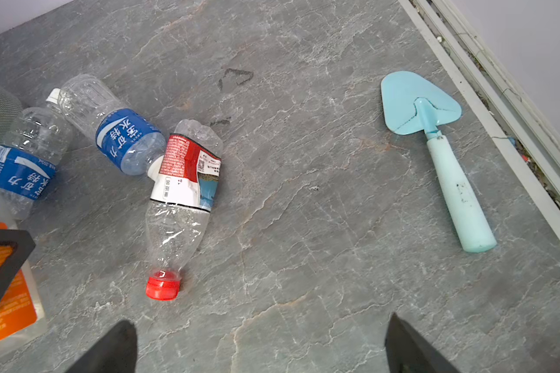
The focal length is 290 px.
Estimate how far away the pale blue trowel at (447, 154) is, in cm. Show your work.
Actual size ~ 16.5 cm
Opposite edges: (396, 72), (482, 211)
Size in pixels = sqrt((482 - 396)**2 + (211 - 72)**2) = 163 px
Distance = focal length * actual size / size in pixels = 290 * 16.5 / 163 = 29.4 cm
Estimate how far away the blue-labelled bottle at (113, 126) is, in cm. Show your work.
Actual size ~ 5.4 cm
Opposite edges: (97, 146), (129, 108)
Size in pixels = sqrt((129 - 97)**2 + (146 - 108)**2) = 50 px
Distance = focal length * actual size / size in pixels = 290 * 5.4 / 50 = 31.3 cm
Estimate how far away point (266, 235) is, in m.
0.314
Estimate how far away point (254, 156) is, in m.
0.349
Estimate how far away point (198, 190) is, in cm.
29.3
